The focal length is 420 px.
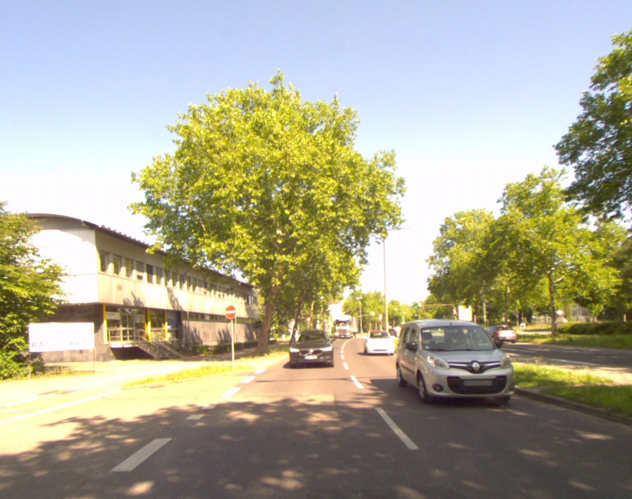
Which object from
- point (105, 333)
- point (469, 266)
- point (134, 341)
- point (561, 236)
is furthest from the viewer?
point (469, 266)

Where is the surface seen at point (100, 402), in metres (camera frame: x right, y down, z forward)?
(-5.79, 4.06, 10.61)

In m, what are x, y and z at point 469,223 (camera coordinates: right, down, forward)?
(20.47, -3.01, 59.46)

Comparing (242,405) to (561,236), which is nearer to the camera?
(242,405)

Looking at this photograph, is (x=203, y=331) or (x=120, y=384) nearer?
(x=120, y=384)

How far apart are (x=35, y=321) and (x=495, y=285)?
51.5 m

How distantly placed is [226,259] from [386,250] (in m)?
22.0

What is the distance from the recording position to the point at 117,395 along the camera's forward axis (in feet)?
38.2

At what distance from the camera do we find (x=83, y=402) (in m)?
10.7

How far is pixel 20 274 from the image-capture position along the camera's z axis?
20.4 m

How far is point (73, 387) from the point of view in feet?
46.2

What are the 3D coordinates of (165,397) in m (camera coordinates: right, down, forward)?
(-4.13, 4.02, 10.88)

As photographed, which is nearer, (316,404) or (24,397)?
(316,404)

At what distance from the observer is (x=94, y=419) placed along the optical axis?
812 centimetres

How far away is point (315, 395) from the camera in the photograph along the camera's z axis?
1032 cm

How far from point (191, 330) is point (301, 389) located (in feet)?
109

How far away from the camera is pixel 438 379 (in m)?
8.82

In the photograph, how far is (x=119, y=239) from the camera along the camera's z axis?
29737 millimetres

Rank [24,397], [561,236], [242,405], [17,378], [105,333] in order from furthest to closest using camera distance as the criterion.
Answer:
[561,236]
[105,333]
[17,378]
[24,397]
[242,405]

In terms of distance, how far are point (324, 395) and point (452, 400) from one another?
9.13ft

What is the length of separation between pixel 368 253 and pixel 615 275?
21.9 metres

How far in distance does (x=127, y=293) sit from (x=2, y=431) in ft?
77.9

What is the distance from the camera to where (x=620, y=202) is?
75.1 feet
